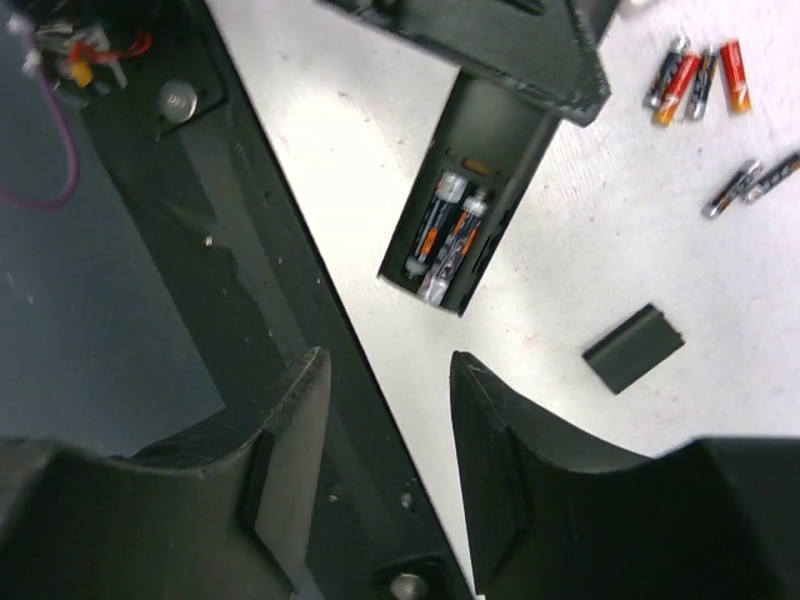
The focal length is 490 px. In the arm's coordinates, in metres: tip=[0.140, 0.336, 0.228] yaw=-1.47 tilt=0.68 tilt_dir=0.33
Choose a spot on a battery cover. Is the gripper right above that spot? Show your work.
Battery cover: at (634, 348)
Where the gripper would land: (444, 260)
Error right in the image ≈ 0.139 m
Error up in the image ≈ -0.058 m
Image right, in the arm's axes = (cos(yaw), sin(yaw)) = (cos(-1.47), sin(-1.47)) = (0.101, -0.995)
Image up, in the arm's axes = (-sin(yaw), cos(yaw)) = (0.995, 0.101)
Move = error right * image right + error up * image up = 0.139 * (0.101, -0.995) + (-0.058) * (0.995, 0.101) = (-0.044, -0.144) m
Target = tip + move = (0.140, 0.336) + (-0.044, -0.144) = (0.096, 0.192) m
Length of the move = sqrt((-0.044)^2 + (-0.144)^2) = 0.151 m
Lined up (within 0.02 m)? 0.151 >= 0.02, so no
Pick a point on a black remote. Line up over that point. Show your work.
Black remote: at (500, 139)
Where the gripper would land: (444, 260)
Error right in the image ≈ 0.032 m
Error up in the image ≈ 0.068 m
Image right, in the arm's axes = (cos(yaw), sin(yaw)) = (cos(-1.47), sin(-1.47)) = (0.101, -0.995)
Image up, in the arm's axes = (-sin(yaw), cos(yaw)) = (0.995, 0.101)
Move = error right * image right + error up * image up = 0.032 * (0.101, -0.995) + 0.068 * (0.995, 0.101) = (0.071, -0.025) m
Target = tip + move = (0.140, 0.336) + (0.071, -0.025) = (0.211, 0.311) m
Length of the move = sqrt(0.071^2 + (-0.025)^2) = 0.075 m
Lined up already (within 0.02 m)? 0.075 >= 0.02, so no
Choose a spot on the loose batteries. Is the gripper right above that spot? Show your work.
Loose batteries: at (704, 73)
Where the gripper would land: (444, 260)
Error right in the image ≈ 0.160 m
Error up in the image ≈ 0.125 m
Image right, in the arm's axes = (cos(yaw), sin(yaw)) = (cos(-1.47), sin(-1.47)) = (0.101, -0.995)
Image up, in the arm's axes = (-sin(yaw), cos(yaw)) = (0.995, 0.101)
Move = error right * image right + error up * image up = 0.160 * (0.101, -0.995) + 0.125 * (0.995, 0.101) = (0.141, -0.147) m
Target = tip + move = (0.140, 0.336) + (0.141, -0.147) = (0.281, 0.189) m
Length of the move = sqrt(0.141^2 + (-0.147)^2) = 0.204 m
Lined up (within 0.02 m)? 0.204 >= 0.02, so no
